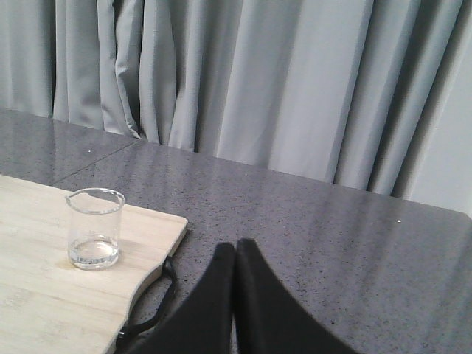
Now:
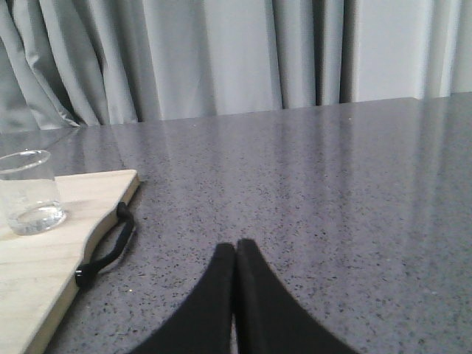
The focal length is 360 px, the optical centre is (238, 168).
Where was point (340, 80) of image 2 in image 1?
[397, 173]
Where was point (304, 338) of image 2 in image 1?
on the gripper
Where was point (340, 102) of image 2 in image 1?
[391, 195]
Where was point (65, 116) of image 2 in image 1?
[130, 126]
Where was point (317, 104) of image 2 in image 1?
[368, 189]
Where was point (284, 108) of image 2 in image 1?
[334, 182]
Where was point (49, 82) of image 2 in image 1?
[128, 92]
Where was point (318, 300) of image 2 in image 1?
out of view
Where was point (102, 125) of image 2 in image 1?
[161, 145]
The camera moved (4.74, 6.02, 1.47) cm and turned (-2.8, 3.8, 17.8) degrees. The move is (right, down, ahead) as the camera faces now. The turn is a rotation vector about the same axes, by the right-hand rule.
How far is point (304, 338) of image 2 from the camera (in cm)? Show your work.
Same point in image 1: it moves with the camera, so can't triangulate
Estimated depth ~ 6.5 cm
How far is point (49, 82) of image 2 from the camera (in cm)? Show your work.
Same point in image 1: (128, 92)
Lens distortion: small
Corrected for the turn = (128, 92) rotated by (2.8, -3.8, -17.8) degrees = (79, 114)
Disparity in y = 114 - 82 = 32 px
Pixels from centre = 114 - 168 = -54 px
Depth = (focal length * move down - pixels from centre * move ahead) / disparity = (360 * 6.02 - (-54) * 1.47) / 32 = (2167.2 - (-79.38)) / 32 = 2246.58 / 32 = 70.2 cm
